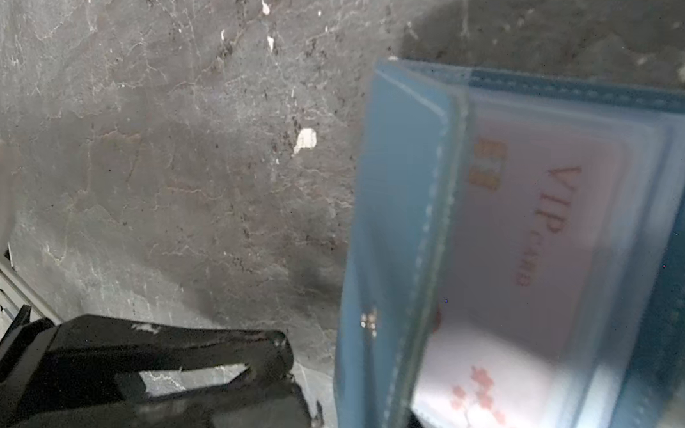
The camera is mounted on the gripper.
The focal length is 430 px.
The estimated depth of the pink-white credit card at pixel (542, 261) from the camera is 114 millimeters.
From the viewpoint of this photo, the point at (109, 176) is 275 millimeters away.
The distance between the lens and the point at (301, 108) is 160 millimeters.
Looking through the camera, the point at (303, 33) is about 153 millimeters away.
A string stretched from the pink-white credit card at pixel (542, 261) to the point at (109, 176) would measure 264 millimeters.
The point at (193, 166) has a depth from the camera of 211 millimeters.
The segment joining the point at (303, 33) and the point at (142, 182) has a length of 149 millimeters.
